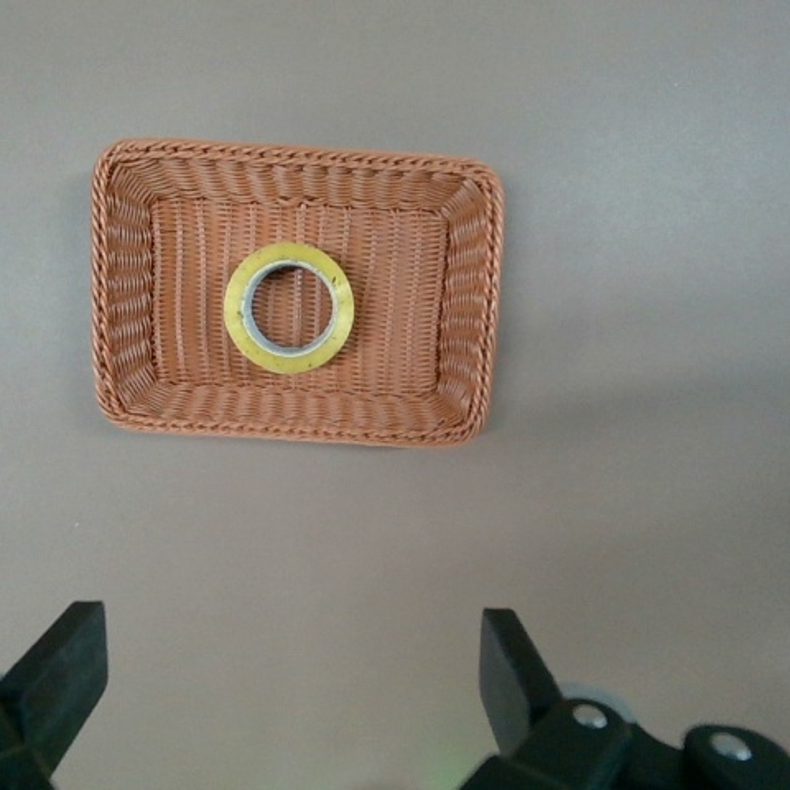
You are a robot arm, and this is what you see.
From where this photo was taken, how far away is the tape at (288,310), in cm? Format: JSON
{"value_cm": 60.2}
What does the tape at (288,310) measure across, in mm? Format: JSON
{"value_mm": 111}
